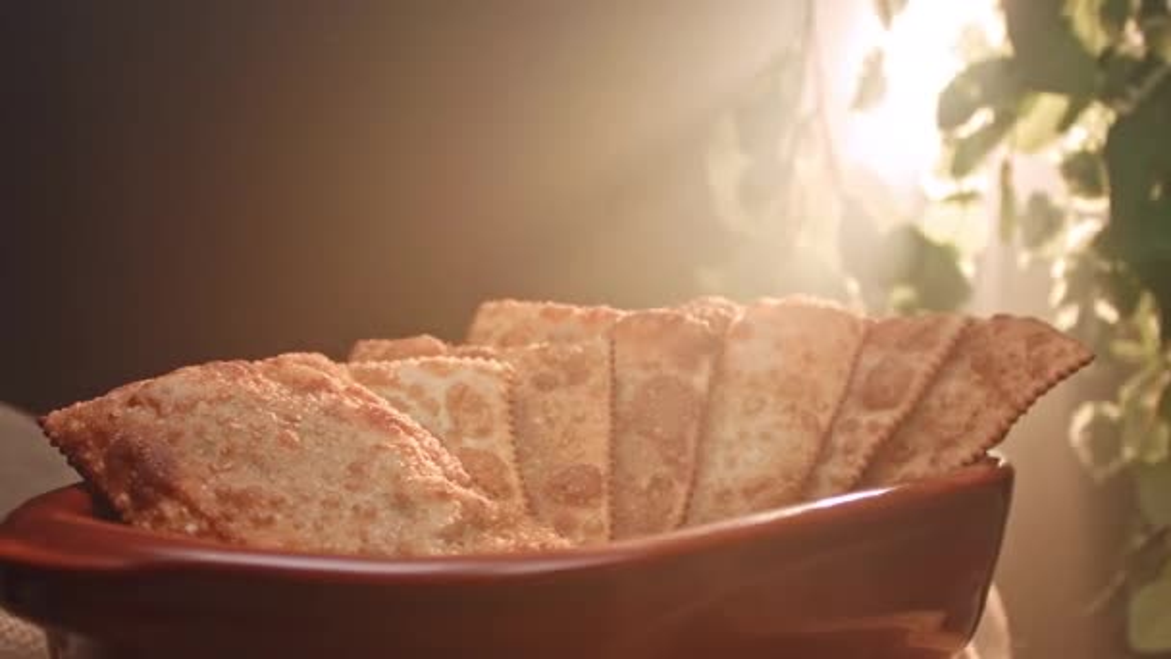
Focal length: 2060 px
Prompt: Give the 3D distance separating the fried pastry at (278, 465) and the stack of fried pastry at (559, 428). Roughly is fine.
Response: approx. 98 mm

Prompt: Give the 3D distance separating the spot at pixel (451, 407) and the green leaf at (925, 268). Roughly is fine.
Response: approx. 276 mm

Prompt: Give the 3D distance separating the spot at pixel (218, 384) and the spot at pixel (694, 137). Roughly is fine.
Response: approx. 405 mm

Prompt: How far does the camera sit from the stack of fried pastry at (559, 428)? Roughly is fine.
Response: approx. 541 mm

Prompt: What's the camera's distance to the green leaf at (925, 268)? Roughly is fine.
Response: approx. 750 mm

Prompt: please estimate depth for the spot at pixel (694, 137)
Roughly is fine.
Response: approx. 854 mm

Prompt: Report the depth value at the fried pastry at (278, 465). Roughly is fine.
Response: approx. 467 mm

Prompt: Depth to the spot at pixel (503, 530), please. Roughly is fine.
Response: approx. 466 mm

